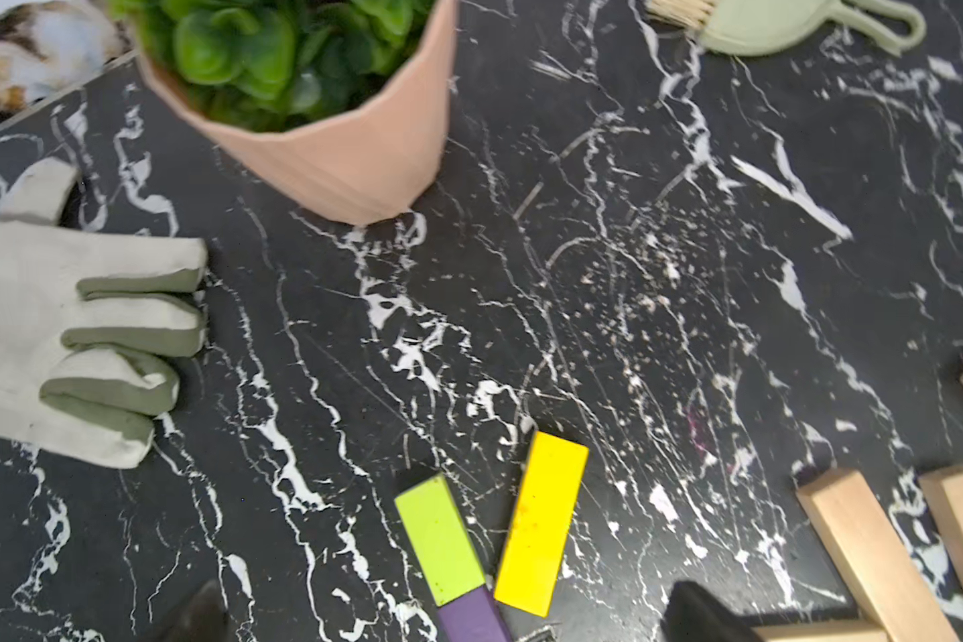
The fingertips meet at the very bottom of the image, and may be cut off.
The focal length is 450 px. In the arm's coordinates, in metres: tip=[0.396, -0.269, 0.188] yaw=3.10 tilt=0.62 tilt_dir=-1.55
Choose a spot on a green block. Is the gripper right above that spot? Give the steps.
Green block: at (429, 511)
Where the gripper would land: (468, 492)
Offset right in the picture ≈ -0.023 m
Offset up in the picture ≈ -0.008 m
Picture right, in the arm's axes = (cos(yaw), sin(yaw)) = (cos(3.10), sin(3.10)) = (-0.999, 0.042)
Picture up, in the arm's axes = (-sin(yaw), cos(yaw)) = (-0.042, -0.999)
Move = offset right × picture right + offset up × picture up = -0.023 × (-0.999, 0.042) + (-0.008) × (-0.042, -0.999) = (0.023, 0.007) m
New position = tip + move = (0.396, -0.269) + (0.023, 0.007) = (0.419, -0.262) m
Length of the move = √(0.023² + 0.007²) = 0.024 m
Lined up (within 0.02 m)? 0.024 ≥ 0.02, so no
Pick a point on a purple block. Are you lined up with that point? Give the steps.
Purple block: at (474, 626)
Where the gripper would land: (468, 492)
Offset right in the picture ≈ 0.003 m
Offset up in the picture ≈ -0.065 m
Picture right, in the arm's axes = (cos(yaw), sin(yaw)) = (cos(3.10), sin(3.10)) = (-0.999, 0.042)
Picture up, in the arm's axes = (-sin(yaw), cos(yaw)) = (-0.042, -0.999)
Move = offset right × picture right + offset up × picture up = 0.003 × (-0.999, 0.042) + (-0.065) × (-0.042, -0.999) = (0.000, 0.065) m
New position = tip + move = (0.396, -0.269) + (0.000, 0.065) = (0.396, -0.204) m
Length of the move = √(0.000² + 0.065²) = 0.065 m
Lined up (within 0.02 m)? 0.065 ≥ 0.02, so no
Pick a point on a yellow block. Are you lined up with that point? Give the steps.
Yellow block: at (558, 458)
Where the gripper would land: (468, 492)
Offset right in the picture ≈ 0.051 m
Offset up in the picture ≈ 0.020 m
Picture right, in the arm's axes = (cos(yaw), sin(yaw)) = (cos(3.10), sin(3.10)) = (-0.999, 0.042)
Picture up, in the arm's axes = (-sin(yaw), cos(yaw)) = (-0.042, -0.999)
Move = offset right × picture right + offset up × picture up = 0.051 × (-0.999, 0.042) + 0.020 × (-0.042, -0.999) = (-0.052, -0.018) m
New position = tip + move = (0.396, -0.269) + (-0.052, -0.018) = (0.344, -0.287) m
Length of the move = √((-0.052)² + (-0.018)²) = 0.055 m
Lined up (within 0.02 m)? 0.055 ≥ 0.02, so no
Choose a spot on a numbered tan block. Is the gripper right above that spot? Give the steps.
Numbered tan block: at (840, 503)
Where the gripper would land: (468, 492)
Offset right in the picture ≈ 0.199 m
Offset up in the picture ≈ -0.002 m
Picture right, in the arm's axes = (cos(yaw), sin(yaw)) = (cos(3.10), sin(3.10)) = (-0.999, 0.042)
Picture up, in the arm's axes = (-sin(yaw), cos(yaw)) = (-0.042, -0.999)
Move = offset right × picture right + offset up × picture up = 0.199 × (-0.999, 0.042) + (-0.002) × (-0.042, -0.999) = (-0.199, 0.010) m
New position = tip + move = (0.396, -0.269) + (-0.199, 0.010) = (0.197, -0.259) m
Length of the move = √((-0.199)² + 0.010²) = 0.199 m
Lined up (within 0.02 m)? 0.199 ≥ 0.02, so no
